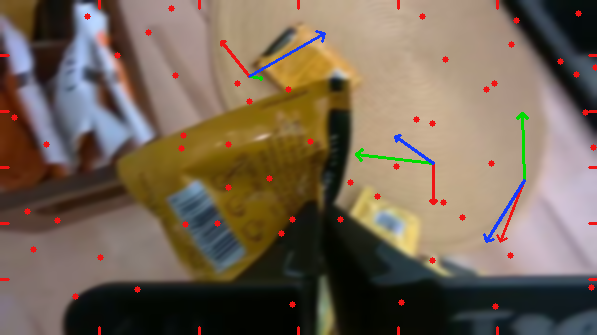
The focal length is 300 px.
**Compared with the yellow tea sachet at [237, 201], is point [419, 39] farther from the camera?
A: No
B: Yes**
B: Yes

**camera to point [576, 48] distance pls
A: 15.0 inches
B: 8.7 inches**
A: 15.0 inches

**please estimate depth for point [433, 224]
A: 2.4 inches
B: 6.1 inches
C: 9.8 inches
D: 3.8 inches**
C: 9.8 inches

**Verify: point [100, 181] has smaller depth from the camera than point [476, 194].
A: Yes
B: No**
A: Yes

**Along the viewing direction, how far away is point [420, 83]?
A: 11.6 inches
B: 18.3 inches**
A: 11.6 inches

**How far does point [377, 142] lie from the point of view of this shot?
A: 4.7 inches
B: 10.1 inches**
B: 10.1 inches

